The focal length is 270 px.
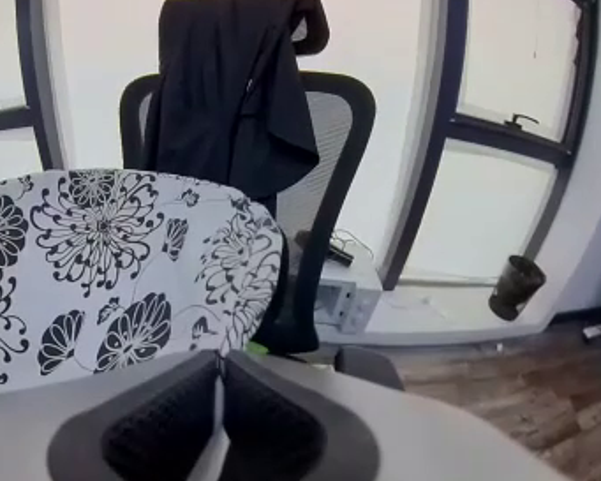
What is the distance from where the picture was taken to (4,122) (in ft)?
2.19

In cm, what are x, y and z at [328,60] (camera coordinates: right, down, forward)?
(12.3, -58.3, 79.3)

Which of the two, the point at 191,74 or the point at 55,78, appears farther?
the point at 55,78

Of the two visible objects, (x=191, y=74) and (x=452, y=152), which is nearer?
(x=191, y=74)

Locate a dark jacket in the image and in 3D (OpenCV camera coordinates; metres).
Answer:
(231,78), at (-0.110, -0.293, 0.418)

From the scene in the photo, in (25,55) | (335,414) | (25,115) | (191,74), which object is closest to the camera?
(335,414)

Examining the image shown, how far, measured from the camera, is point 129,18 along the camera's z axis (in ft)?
2.09

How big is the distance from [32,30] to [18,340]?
126.6 centimetres

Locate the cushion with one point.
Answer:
(94, 261)

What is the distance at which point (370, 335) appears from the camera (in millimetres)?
1063

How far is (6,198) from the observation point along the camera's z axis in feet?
0.39

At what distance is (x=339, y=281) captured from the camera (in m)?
0.94

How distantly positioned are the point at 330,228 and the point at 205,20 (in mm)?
476

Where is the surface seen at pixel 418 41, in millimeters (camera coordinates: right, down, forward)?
(449, -659, 793)

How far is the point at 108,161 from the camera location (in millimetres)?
910

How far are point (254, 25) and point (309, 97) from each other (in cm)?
17.6

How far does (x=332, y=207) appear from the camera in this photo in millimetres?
468

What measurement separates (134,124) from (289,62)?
33.7 centimetres

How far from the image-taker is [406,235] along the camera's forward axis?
111.6cm
